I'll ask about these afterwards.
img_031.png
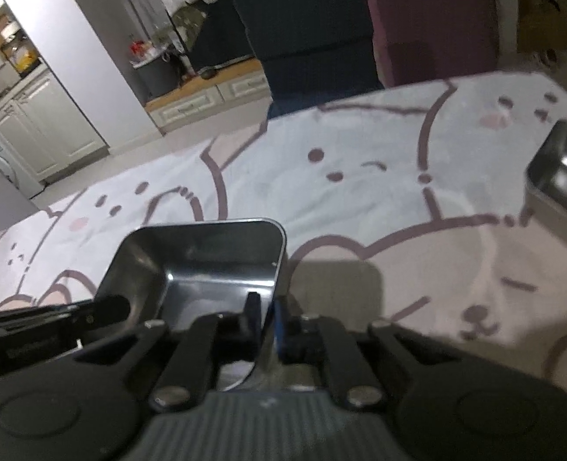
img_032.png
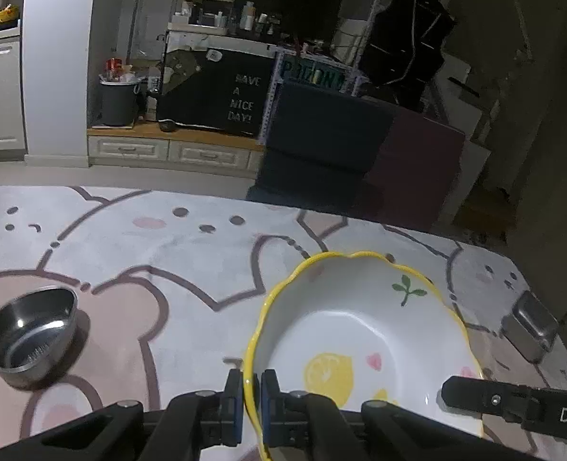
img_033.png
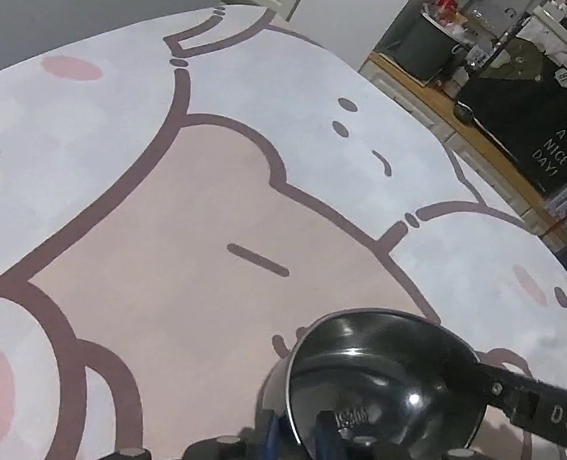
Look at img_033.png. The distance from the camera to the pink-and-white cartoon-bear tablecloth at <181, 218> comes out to 0.8 feet.
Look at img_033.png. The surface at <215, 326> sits 0.7 feet from the camera.
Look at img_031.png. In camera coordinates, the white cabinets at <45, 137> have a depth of 6.4 feet.
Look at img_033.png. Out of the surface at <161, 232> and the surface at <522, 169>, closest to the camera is the surface at <161, 232>.
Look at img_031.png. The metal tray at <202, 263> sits 0.7 feet from the camera.
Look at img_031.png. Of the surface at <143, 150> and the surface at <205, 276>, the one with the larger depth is the surface at <143, 150>.
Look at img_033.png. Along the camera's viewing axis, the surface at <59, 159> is 0.8 feet out.
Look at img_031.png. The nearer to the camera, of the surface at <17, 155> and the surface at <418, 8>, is the surface at <418, 8>.
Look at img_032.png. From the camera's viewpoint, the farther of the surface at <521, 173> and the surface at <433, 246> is the surface at <521, 173>.
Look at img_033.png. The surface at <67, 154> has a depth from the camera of 0.8 feet.
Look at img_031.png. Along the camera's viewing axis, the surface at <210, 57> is 5.8 feet out.
